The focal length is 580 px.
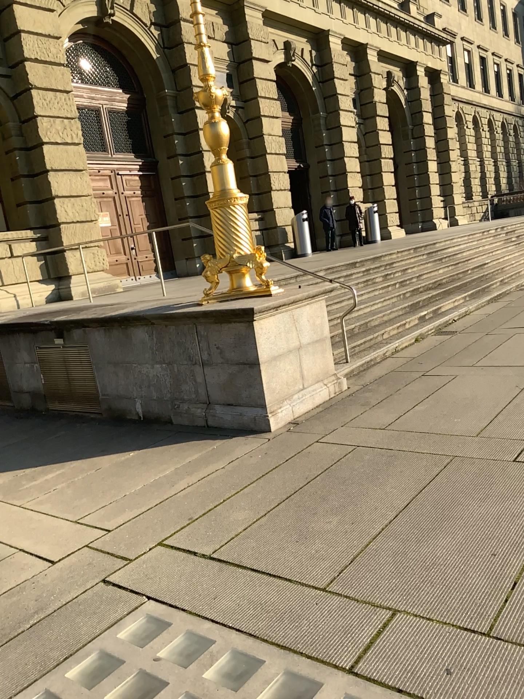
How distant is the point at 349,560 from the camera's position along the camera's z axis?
2.84 meters

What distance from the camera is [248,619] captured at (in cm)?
253

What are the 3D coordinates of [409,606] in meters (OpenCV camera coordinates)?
(0.62, 1.10, 2.41)

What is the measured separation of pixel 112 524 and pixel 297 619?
1634mm

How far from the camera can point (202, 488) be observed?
13.3ft

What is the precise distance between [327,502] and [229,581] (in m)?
0.91

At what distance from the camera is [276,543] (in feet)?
10.3

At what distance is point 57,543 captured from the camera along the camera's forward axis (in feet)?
11.5

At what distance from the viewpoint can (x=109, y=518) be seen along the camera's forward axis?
3758 millimetres

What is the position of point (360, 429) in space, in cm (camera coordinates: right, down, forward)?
(81, 71, 472)

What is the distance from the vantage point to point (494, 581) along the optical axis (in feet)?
8.12

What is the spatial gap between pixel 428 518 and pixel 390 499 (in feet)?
1.10

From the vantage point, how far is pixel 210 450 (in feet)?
15.7

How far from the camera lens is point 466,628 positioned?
2221 mm

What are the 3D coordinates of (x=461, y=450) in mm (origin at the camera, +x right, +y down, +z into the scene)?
(1377, 746, 3988)

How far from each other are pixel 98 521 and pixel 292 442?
5.33 ft
